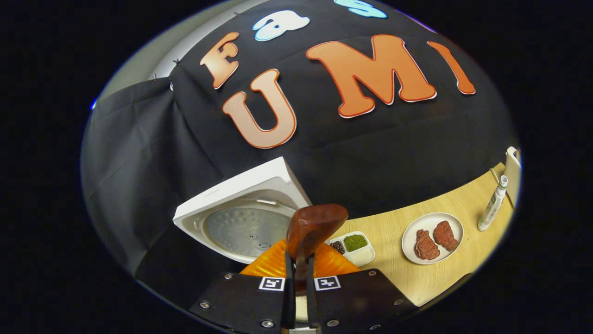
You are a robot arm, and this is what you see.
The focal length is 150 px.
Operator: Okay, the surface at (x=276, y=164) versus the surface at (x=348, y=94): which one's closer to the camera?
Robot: Looks like the surface at (x=276, y=164).
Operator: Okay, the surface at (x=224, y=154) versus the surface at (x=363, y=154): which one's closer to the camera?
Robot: Looks like the surface at (x=363, y=154).
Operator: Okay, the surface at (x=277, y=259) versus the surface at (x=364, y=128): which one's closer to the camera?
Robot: Looks like the surface at (x=277, y=259).
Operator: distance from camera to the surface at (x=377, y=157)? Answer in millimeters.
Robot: That's 419 mm.
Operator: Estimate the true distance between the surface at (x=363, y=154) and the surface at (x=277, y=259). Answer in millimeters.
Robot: My estimate is 426 mm.
